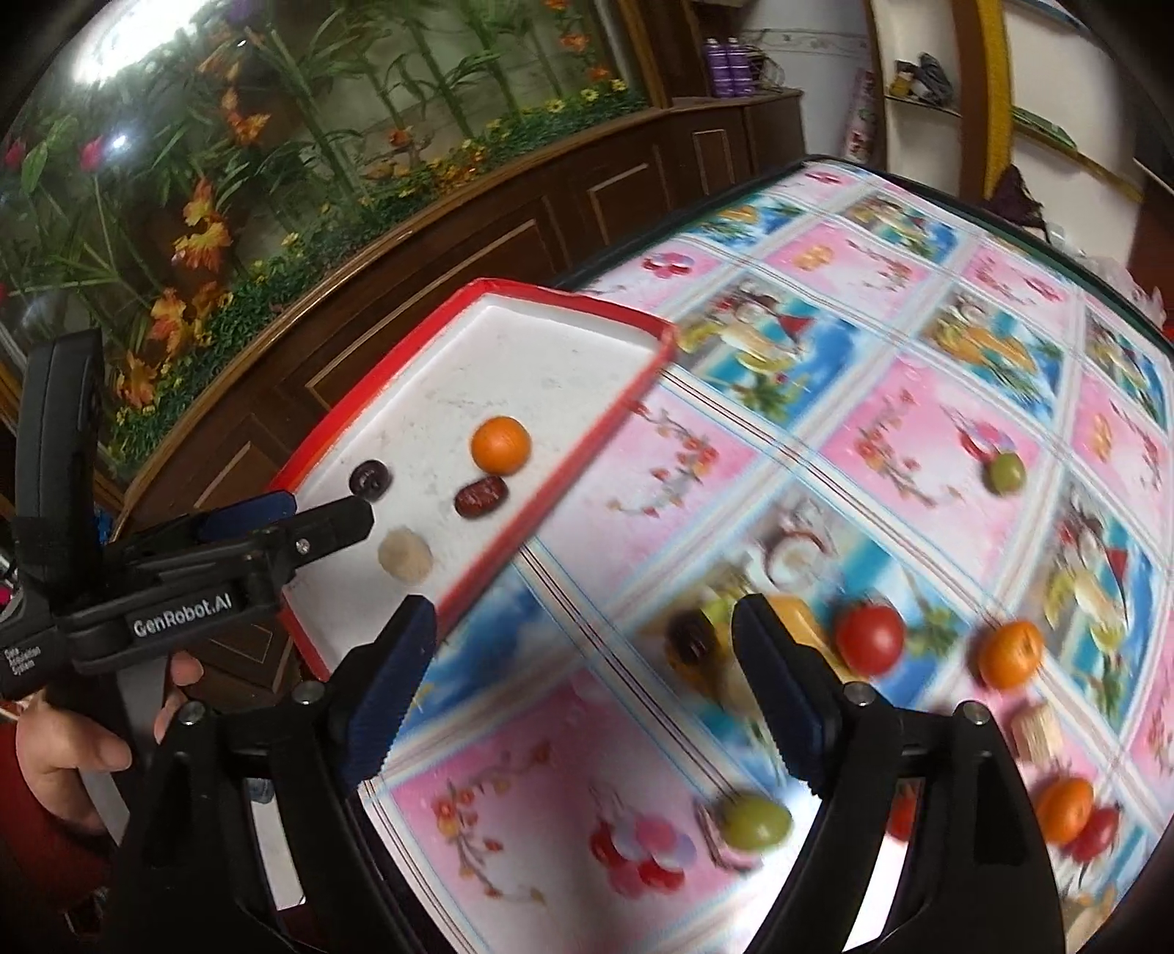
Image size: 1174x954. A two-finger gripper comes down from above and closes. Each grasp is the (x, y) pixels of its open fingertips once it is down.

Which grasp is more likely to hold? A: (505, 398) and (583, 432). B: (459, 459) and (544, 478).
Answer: B

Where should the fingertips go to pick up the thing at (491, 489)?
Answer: [[434, 502], [562, 437]]

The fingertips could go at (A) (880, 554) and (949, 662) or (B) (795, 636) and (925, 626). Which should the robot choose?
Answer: B

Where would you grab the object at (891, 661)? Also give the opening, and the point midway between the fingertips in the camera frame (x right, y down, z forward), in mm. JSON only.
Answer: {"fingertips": [[830, 601], [897, 692]], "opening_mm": 55, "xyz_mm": [125, 72, 163]}

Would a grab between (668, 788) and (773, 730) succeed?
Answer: No

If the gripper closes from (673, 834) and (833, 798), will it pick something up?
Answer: Yes

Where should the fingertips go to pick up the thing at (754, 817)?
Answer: [[700, 848], [807, 790]]

